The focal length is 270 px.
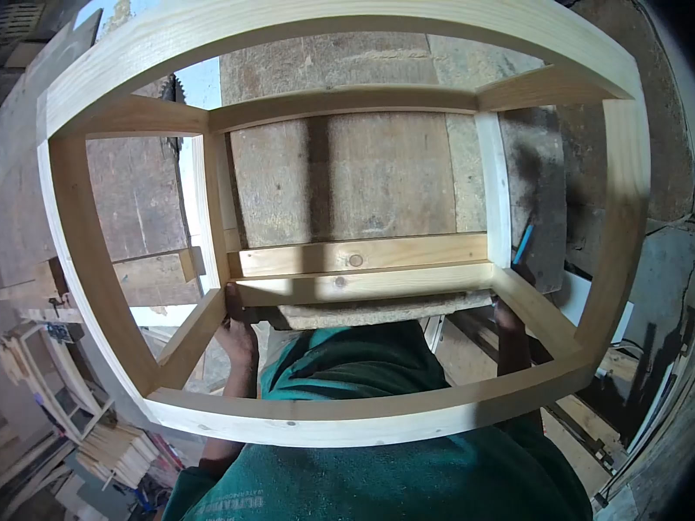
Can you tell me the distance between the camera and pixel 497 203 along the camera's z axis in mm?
327

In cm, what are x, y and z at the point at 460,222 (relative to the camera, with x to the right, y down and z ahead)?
(17.3, -5.8, 38.5)

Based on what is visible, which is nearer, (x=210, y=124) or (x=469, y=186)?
(x=210, y=124)

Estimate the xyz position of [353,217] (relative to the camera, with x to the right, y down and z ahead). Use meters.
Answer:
(0.009, -0.061, 0.378)

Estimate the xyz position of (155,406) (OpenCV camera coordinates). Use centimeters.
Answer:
(-15.2, 11.8, 15.3)

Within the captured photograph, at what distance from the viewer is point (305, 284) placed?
36.3cm

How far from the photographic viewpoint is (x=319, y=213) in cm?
37.7

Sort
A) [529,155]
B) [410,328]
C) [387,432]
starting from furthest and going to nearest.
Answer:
[410,328] > [529,155] > [387,432]

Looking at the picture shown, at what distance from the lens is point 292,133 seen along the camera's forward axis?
344 mm

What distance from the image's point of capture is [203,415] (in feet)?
0.50

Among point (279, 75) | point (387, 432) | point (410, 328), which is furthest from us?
point (410, 328)

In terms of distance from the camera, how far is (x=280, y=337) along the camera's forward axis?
0.58m

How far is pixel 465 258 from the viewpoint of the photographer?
37.8cm

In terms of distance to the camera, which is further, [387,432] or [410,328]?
[410,328]

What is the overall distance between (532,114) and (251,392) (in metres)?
0.65

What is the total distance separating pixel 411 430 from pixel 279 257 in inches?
11.21

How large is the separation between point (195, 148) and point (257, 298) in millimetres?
229

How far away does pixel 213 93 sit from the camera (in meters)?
0.32

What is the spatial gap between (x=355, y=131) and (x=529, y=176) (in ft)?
0.99

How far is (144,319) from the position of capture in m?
0.40

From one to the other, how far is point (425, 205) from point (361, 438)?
1.030ft

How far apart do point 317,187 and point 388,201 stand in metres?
0.10

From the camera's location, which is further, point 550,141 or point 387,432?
point 550,141
